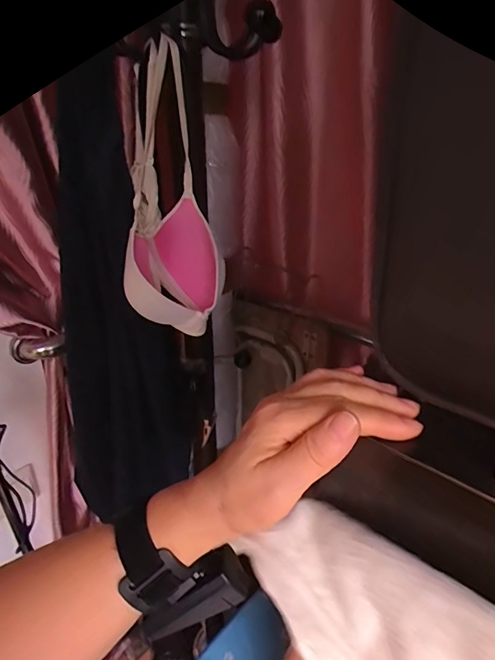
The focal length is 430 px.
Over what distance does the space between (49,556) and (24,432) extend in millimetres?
643

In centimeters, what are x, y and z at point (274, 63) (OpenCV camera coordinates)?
(4.9, -47.6, 76.1)

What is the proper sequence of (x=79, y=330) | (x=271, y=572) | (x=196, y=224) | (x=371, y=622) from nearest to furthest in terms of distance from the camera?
(x=371, y=622), (x=271, y=572), (x=196, y=224), (x=79, y=330)

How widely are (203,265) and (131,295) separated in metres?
0.159

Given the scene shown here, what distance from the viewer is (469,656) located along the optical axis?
0.198m

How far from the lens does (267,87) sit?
0.783 meters

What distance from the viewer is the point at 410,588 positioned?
0.224m

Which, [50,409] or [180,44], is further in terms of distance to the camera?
[50,409]

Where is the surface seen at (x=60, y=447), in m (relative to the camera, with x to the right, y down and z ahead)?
(-0.371, 0.232, 0.846)

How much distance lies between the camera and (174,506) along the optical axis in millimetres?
251

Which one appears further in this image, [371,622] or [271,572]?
[271,572]

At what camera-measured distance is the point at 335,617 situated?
24.8 centimetres

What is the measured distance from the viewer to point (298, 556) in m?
0.262

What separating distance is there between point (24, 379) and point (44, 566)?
603 millimetres

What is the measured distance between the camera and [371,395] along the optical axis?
9.60 inches

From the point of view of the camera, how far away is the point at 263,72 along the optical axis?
2.547ft

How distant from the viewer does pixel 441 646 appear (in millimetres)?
208

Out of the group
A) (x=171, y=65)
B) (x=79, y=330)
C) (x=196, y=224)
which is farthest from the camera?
(x=79, y=330)

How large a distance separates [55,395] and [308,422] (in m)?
0.706

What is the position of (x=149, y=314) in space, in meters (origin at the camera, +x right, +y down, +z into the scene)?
(-0.122, -0.019, 0.531)

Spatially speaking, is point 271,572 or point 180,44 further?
point 180,44

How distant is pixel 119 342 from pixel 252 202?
17.90 inches

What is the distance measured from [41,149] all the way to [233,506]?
713 mm
